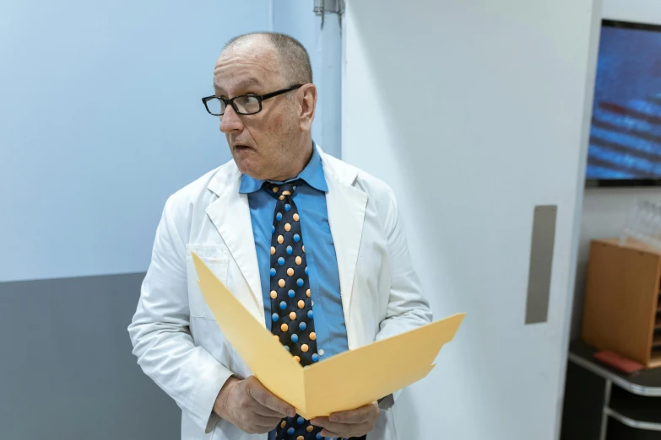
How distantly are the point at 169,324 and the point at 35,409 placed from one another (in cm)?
80

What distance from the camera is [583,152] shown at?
1.69 metres

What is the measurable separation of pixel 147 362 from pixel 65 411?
2.42 feet

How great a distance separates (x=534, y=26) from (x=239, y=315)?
141 cm

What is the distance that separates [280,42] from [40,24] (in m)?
0.87

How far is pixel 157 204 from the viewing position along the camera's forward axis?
152 cm

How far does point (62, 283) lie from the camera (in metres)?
1.44

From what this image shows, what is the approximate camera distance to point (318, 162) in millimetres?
1110

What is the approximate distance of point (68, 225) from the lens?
4.70ft

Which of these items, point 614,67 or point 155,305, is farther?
point 614,67

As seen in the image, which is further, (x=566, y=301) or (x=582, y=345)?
(x=582, y=345)

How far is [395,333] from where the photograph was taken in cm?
105

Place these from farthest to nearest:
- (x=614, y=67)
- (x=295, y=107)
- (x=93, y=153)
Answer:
(x=614, y=67), (x=93, y=153), (x=295, y=107)

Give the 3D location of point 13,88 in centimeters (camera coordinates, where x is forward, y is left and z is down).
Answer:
(134, 94, -39)

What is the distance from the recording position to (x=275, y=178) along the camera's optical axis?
1.05 metres

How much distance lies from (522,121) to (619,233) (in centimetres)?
113

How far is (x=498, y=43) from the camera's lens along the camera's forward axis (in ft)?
4.80

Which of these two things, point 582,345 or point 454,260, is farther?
point 582,345

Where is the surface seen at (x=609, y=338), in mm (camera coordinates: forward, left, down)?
(2051, -1266, 539)

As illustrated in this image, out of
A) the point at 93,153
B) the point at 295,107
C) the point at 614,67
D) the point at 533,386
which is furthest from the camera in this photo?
the point at 614,67

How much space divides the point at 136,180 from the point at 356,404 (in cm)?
108

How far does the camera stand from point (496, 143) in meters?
1.52

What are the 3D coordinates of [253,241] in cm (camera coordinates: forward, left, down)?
(100, 17, 5)
